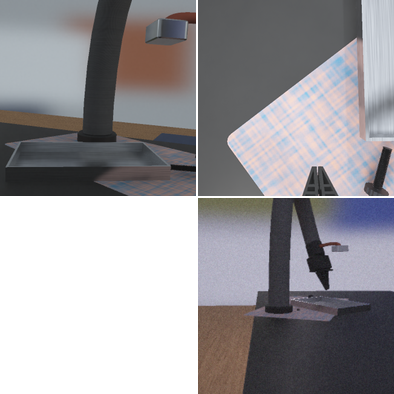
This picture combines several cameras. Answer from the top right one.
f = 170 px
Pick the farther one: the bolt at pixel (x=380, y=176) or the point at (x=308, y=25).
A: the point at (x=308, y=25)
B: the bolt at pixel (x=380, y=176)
A

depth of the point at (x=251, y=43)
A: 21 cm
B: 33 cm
A

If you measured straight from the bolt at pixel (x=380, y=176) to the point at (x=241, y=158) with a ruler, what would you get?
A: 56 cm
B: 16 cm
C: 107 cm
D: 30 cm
B

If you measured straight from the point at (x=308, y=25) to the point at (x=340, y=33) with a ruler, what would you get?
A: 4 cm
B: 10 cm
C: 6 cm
A

